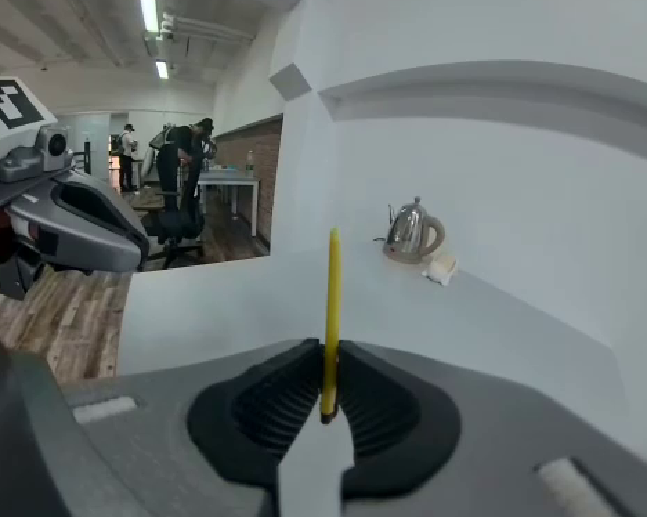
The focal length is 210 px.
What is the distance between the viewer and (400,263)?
0.679m

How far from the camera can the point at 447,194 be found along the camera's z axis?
2.177 feet

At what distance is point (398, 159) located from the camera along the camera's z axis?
79.4 centimetres

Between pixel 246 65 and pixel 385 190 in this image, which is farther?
pixel 246 65

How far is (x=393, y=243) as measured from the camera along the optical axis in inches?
27.71

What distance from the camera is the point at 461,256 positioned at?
66.3 cm

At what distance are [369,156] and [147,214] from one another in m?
1.701

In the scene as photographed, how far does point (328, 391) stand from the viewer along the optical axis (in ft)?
0.350

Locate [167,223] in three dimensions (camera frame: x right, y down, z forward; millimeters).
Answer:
(-1132, -239, 1319)

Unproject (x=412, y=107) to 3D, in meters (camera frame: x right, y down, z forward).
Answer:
(0.360, -0.606, 0.685)

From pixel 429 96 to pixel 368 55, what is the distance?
310 mm

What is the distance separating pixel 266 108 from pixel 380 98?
1.255 meters

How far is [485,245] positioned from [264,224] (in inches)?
78.27

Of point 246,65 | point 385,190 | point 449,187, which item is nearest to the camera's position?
point 449,187

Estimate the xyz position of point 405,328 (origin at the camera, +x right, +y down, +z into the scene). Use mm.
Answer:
(163, 142, 398)

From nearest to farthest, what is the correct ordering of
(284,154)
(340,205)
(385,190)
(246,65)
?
(385,190), (340,205), (284,154), (246,65)

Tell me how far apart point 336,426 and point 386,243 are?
0.607 meters

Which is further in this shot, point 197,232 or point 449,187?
point 197,232

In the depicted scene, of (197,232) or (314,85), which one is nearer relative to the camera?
(314,85)

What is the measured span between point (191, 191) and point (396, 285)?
1.498 metres

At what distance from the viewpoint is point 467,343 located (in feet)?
1.186

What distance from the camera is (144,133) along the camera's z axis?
3.555 metres

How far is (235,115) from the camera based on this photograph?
2417mm
